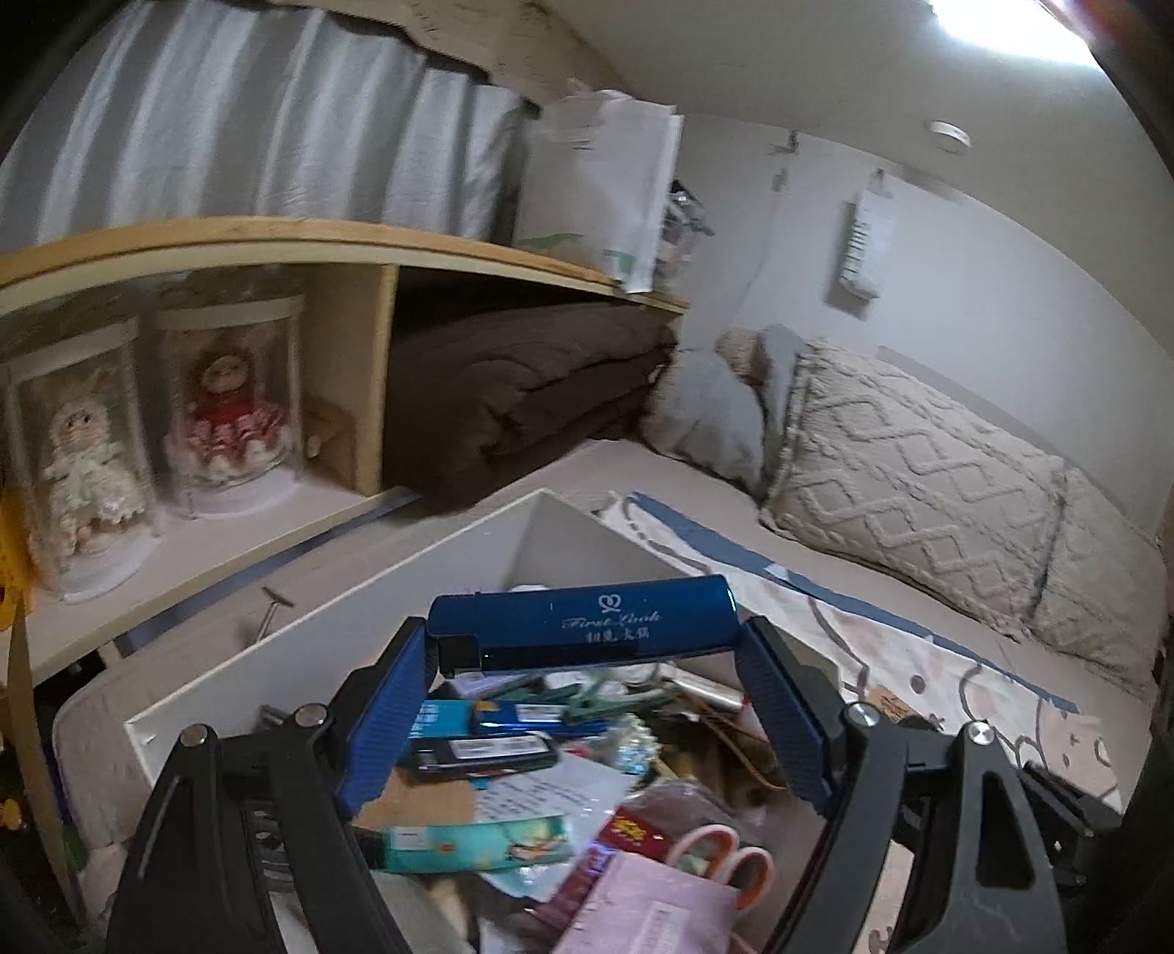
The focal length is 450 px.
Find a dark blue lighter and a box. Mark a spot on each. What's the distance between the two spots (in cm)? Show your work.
Dark blue lighter: at (617, 624), depth ≈ 10.9 cm
Box: at (544, 541), depth ≈ 34.1 cm
Difference in the image plane ≈ 3.8 cm
Depth difference = 34.1 - 10.9 = 23.2 cm
Straight-line distance = √(difference in the image plane² + depth difference²) = √(3.8² + 23.2²) = 23.5 cm
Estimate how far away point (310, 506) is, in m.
0.409
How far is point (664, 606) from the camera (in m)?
0.112
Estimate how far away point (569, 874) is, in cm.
14.8
